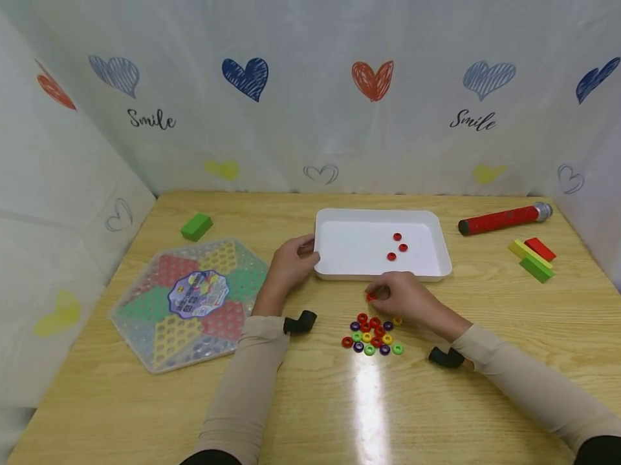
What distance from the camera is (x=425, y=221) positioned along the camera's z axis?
2.135ft

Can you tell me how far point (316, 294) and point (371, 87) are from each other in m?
0.429

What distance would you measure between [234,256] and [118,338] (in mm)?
232

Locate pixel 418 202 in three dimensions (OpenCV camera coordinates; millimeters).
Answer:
(273, -84, 735)

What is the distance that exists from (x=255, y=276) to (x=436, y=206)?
468mm

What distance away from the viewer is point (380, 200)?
29.63 inches

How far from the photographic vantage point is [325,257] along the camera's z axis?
1.979ft

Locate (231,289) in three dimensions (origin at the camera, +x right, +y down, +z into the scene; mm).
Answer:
(-145, 116, 574)

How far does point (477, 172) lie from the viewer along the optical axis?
2.217 ft

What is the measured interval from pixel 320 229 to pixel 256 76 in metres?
0.327

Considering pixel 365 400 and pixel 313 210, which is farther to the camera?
pixel 313 210

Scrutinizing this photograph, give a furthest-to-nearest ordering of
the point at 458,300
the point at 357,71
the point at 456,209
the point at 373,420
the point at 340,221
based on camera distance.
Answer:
the point at 456,209 → the point at 340,221 → the point at 458,300 → the point at 357,71 → the point at 373,420

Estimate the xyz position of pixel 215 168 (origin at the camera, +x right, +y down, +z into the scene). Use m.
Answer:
(-0.212, -0.160, 0.708)

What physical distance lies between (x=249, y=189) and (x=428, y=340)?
1.811 ft

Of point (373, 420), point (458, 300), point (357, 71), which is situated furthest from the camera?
point (458, 300)

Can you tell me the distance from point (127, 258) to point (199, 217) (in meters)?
0.161

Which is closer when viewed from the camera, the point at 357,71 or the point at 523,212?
the point at 357,71

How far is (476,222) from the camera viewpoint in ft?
2.108

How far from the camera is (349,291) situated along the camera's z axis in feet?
1.920

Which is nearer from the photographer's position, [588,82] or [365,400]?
[365,400]

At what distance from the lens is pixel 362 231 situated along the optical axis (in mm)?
641

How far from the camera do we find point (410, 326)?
20.59 inches

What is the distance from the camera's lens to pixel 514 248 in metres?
0.620
